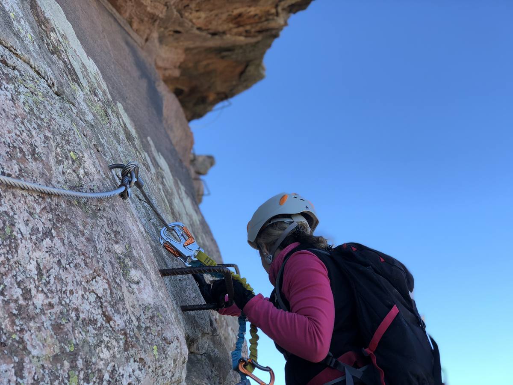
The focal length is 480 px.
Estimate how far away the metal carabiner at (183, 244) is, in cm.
314.3
